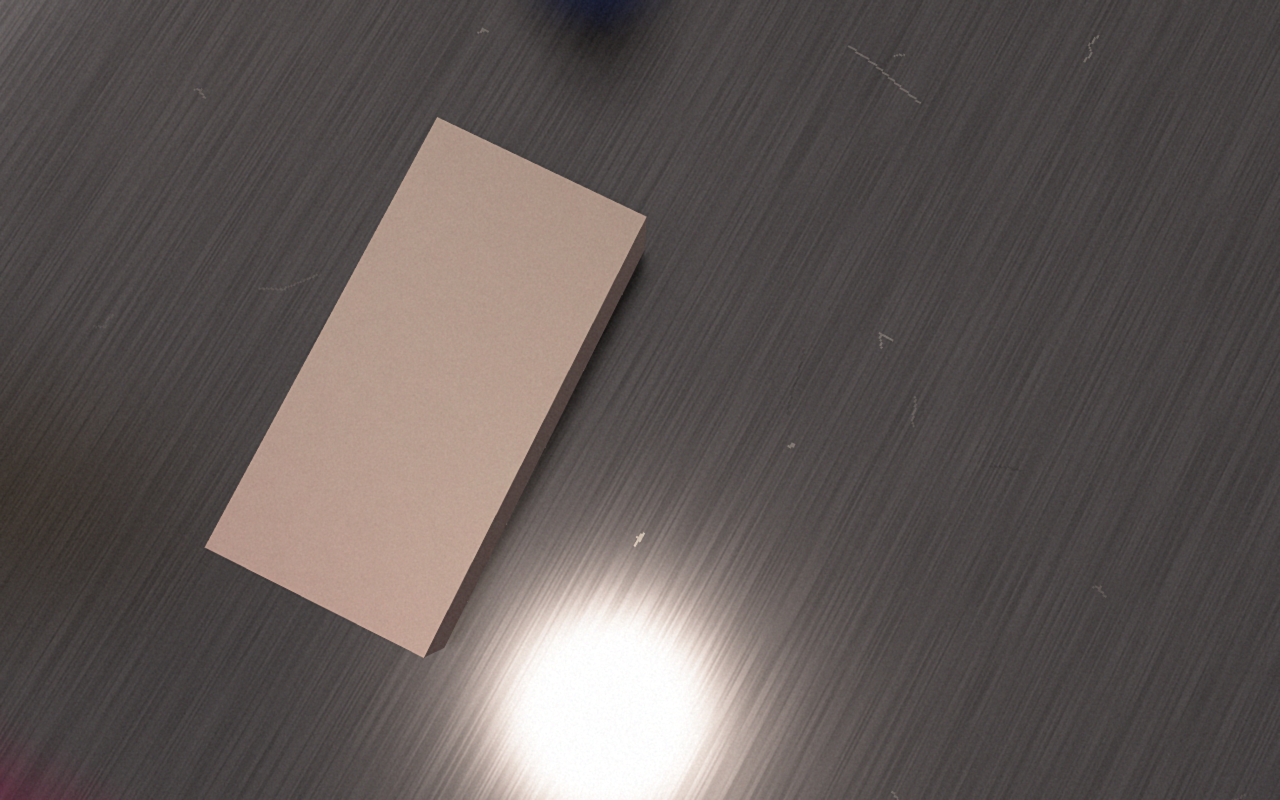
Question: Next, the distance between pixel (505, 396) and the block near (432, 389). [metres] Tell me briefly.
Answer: Approximately 0.015 metres.

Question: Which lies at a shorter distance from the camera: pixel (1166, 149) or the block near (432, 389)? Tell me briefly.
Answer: The block near (432, 389), by the look of it.

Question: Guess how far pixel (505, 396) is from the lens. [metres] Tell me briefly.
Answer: About 0.234 metres.

